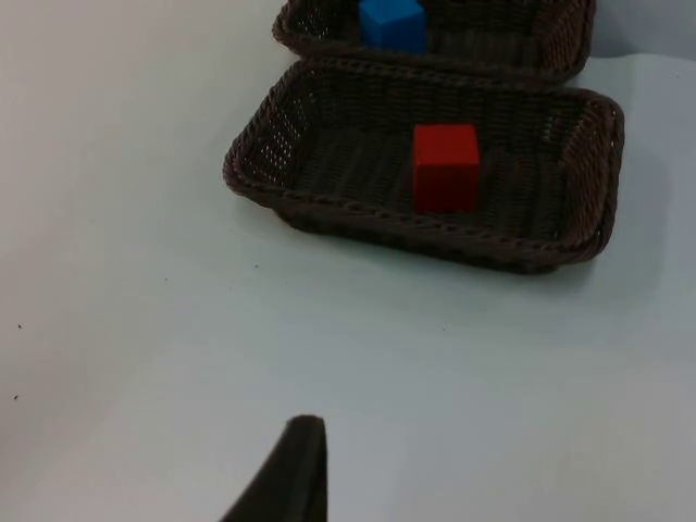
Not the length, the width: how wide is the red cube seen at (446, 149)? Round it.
Best guess: 5 centimetres.
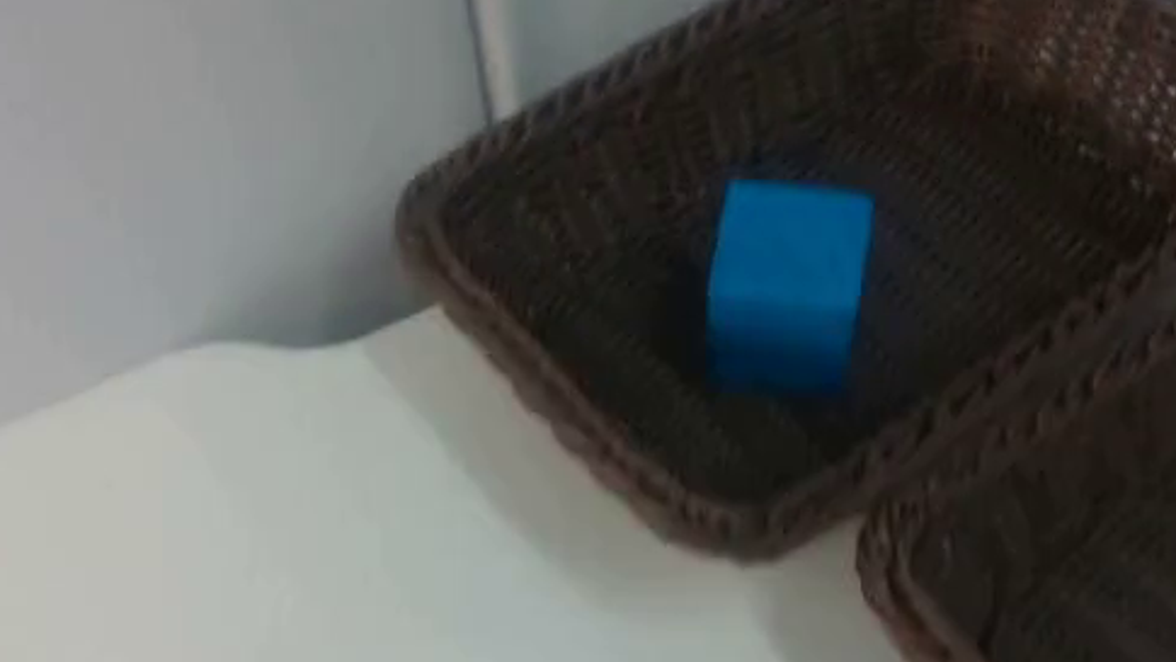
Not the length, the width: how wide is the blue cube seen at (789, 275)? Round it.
Best guess: 5 centimetres.
